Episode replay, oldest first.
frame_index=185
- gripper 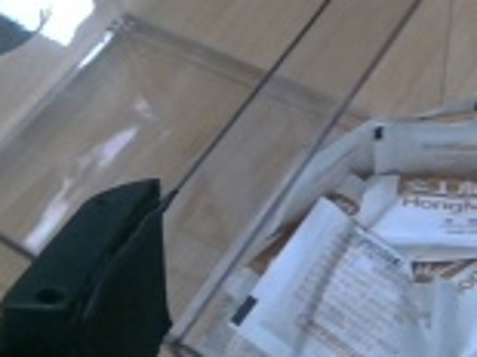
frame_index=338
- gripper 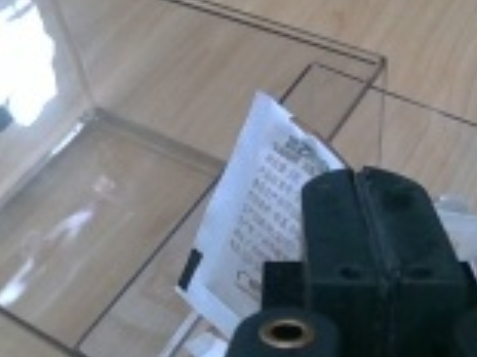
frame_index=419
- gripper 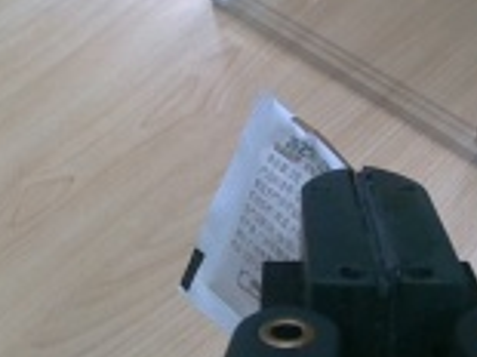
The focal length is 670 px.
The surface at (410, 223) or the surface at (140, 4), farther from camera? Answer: The surface at (140, 4).
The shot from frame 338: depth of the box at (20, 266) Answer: Around 13.6 inches.
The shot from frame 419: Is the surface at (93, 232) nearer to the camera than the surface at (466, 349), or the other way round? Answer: The surface at (466, 349).
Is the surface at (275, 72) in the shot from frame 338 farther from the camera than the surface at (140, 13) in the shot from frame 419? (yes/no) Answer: No.
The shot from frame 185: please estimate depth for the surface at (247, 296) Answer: Around 8.1 inches.
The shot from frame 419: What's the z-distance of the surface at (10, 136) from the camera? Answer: Around 12.2 inches.
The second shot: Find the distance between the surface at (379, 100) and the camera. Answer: Around 10.0 inches.
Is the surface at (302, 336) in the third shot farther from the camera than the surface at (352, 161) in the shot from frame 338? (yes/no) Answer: No.
